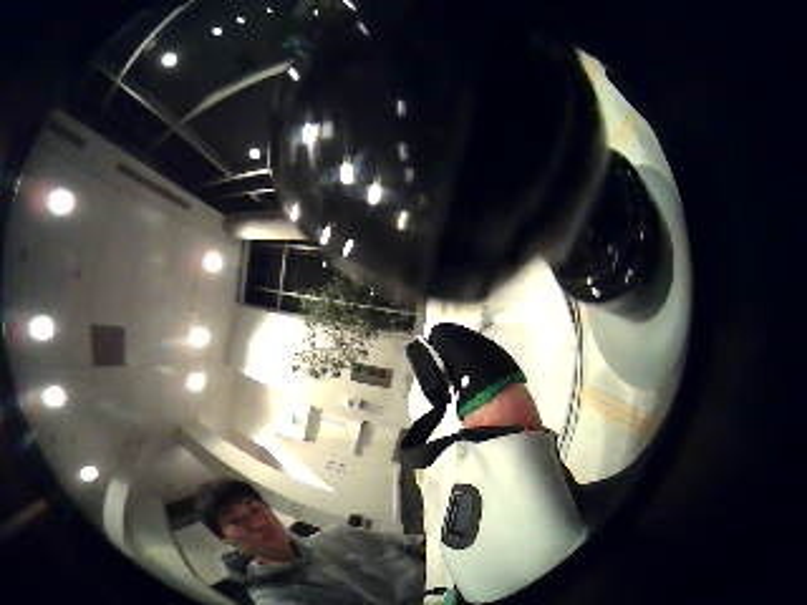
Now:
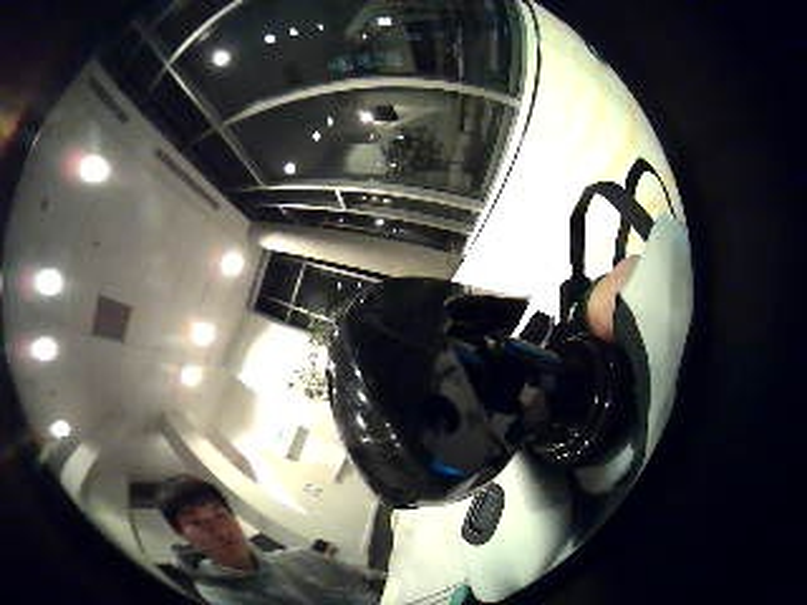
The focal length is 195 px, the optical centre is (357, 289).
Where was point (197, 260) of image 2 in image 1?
[179, 265]
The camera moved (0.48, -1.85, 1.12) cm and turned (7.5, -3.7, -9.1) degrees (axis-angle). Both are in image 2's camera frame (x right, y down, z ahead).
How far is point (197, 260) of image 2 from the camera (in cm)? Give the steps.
Same point in image 1: (179, 265)
Lens distortion: too large to triangulate
Estimated depth ≈ 265.0 cm
